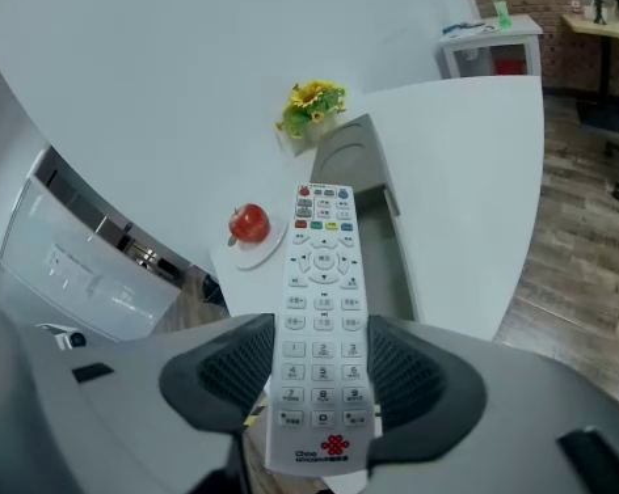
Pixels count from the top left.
The image puts pixel (x=150, y=151) at a depth of thirty-eight centimetres.
Pixel (x=380, y=74) is more remote from the camera than pixel (x=506, y=235) by forty-six centimetres.
Straight-line distance, pixel (x=506, y=235) to pixel (x=283, y=130): fifty-nine centimetres.
The image puts pixel (x=283, y=130) at a depth of fifty-three centimetres.
The range from the camera to pixel (x=164, y=164) is forty-one centimetres.
The z-distance from the camera to pixel (x=308, y=72) is forty-nine centimetres.
From pixel (x=380, y=74) to pixel (x=266, y=112) it is fifty-six centimetres.
The image puts pixel (x=266, y=112) at a depth of forty-nine centimetres.
